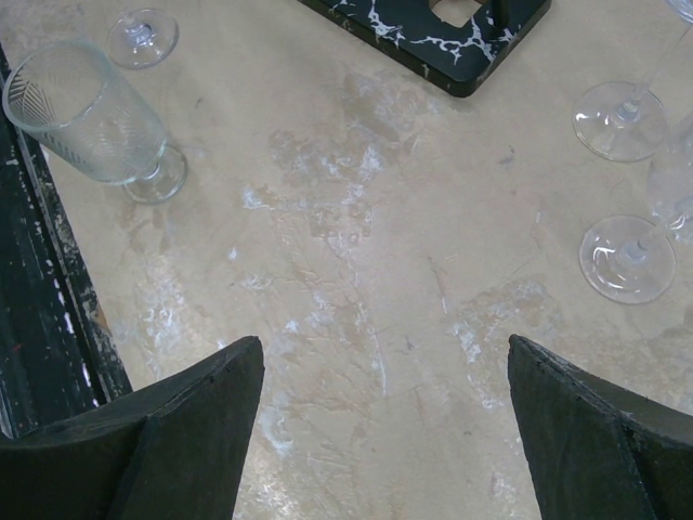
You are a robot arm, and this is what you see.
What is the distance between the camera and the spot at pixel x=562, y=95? 37.5 centimetres
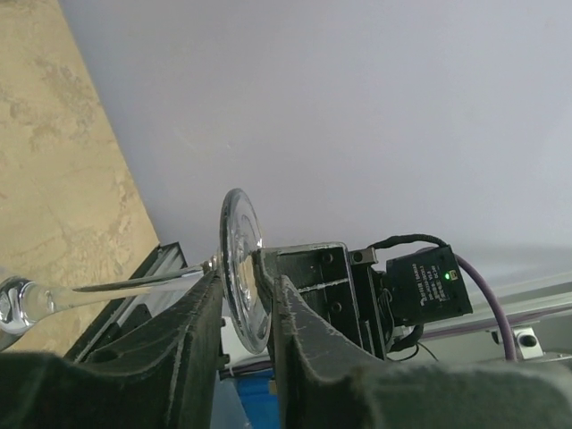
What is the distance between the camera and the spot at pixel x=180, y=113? 69.3 centimetres
